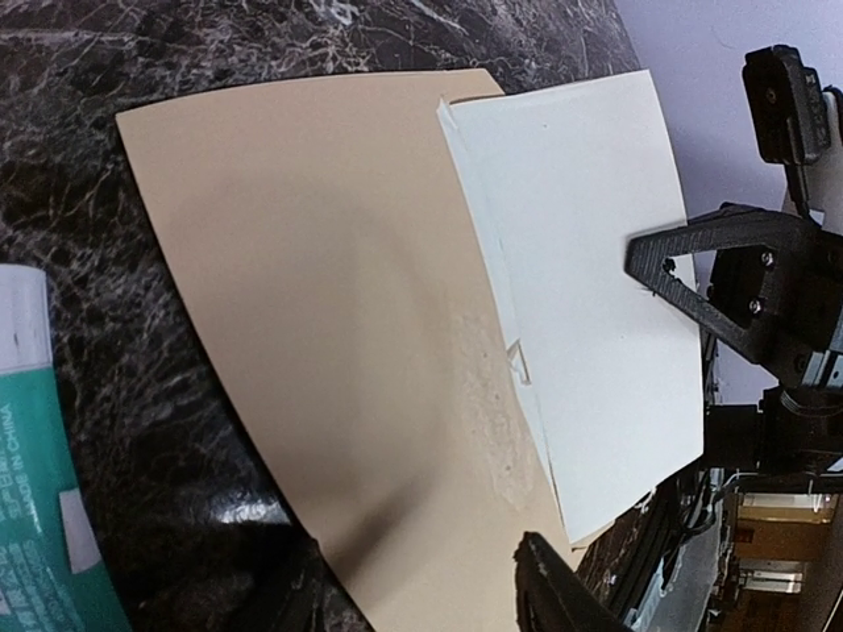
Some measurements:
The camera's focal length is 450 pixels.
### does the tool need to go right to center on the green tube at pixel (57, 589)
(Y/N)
N

